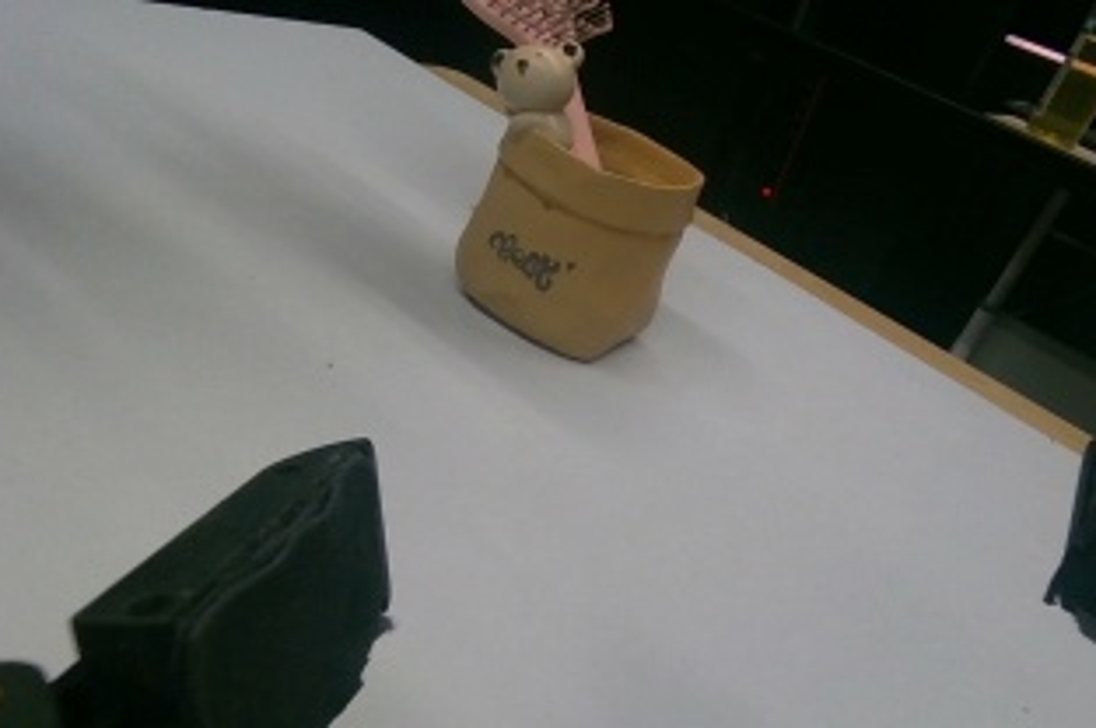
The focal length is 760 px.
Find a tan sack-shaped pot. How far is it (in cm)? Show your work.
Location: (572, 236)
Edge pixels: (485, 193), (664, 272)
Apparent span = sqrt((664 - 485)^2 + (272 - 193)^2) = 196 px
Actual span: about 7.5 cm
Distance from the camera = focal length * actual span / apparent span = 760 * 7.5 / 196 = 29.1 cm
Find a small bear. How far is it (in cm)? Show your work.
Location: (533, 71)
Edge pixels: (537, 47), (537, 131)
Apparent span = 131 - 47 = 84 px
Actual span: about 2.8 cm
Distance from the camera = focal length * actual span / apparent span = 760 * 2.8 / 84 = 25.3 cm
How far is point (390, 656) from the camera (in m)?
0.170
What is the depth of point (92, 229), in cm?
26.8
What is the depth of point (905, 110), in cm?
106.6
